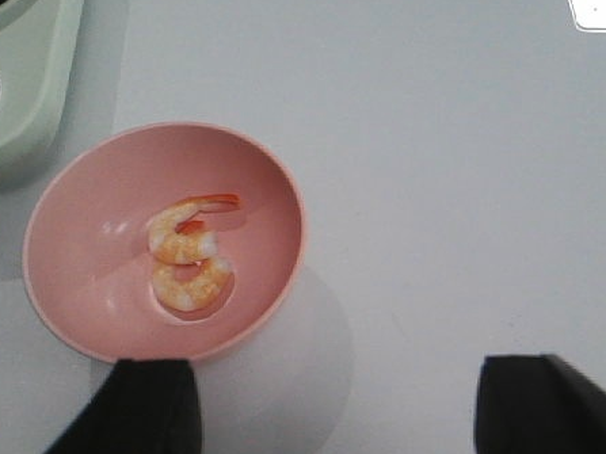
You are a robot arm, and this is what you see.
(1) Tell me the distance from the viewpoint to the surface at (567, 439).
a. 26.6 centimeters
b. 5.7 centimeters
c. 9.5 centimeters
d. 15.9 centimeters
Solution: c
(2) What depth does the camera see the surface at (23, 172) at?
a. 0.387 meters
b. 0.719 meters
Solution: a
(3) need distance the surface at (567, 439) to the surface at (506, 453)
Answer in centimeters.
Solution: 1.0 centimeters
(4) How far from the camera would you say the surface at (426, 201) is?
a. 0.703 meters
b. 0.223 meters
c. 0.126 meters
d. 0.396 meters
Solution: d
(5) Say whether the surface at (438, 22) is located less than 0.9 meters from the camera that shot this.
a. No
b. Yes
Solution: b
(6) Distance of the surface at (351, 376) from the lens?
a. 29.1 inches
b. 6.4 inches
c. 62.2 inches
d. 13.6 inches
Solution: d
